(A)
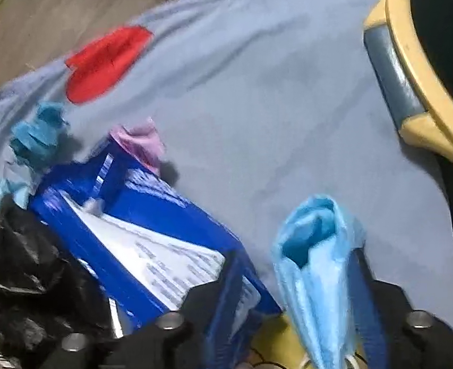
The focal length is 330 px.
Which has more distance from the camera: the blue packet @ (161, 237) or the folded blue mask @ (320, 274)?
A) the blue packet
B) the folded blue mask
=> A
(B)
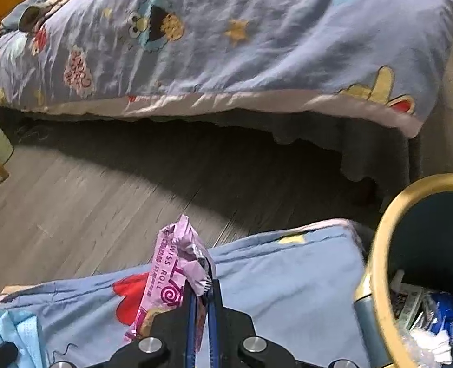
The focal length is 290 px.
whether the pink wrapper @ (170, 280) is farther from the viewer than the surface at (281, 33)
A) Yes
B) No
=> B
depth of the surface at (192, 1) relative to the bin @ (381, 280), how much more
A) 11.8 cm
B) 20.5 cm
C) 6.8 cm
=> B
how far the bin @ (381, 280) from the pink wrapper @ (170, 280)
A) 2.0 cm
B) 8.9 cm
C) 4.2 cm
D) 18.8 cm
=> D
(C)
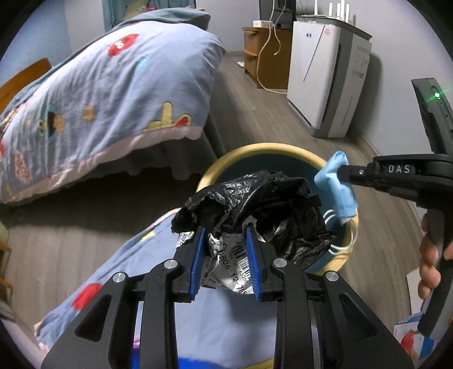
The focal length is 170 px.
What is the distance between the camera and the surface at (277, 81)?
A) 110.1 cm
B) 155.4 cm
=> A
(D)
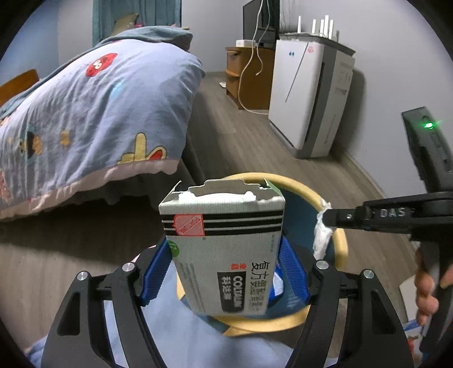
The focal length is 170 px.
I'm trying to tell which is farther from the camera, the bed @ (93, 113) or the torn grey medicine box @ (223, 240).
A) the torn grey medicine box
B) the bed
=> B
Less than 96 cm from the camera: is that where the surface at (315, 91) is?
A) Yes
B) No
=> A
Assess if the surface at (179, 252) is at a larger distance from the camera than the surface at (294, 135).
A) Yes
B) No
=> B
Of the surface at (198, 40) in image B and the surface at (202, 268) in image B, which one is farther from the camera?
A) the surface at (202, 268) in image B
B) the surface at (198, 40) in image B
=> B
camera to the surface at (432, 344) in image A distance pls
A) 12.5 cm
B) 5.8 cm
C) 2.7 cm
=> B
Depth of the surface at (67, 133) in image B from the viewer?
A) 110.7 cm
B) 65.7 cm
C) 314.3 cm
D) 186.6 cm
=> A
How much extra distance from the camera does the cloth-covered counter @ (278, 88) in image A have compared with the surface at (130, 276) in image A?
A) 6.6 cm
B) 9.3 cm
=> A
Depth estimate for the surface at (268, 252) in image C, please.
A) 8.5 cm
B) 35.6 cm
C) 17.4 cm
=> A
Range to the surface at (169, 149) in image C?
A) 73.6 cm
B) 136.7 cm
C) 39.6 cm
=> C
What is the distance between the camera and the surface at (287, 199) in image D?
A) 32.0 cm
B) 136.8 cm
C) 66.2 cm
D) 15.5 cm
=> A
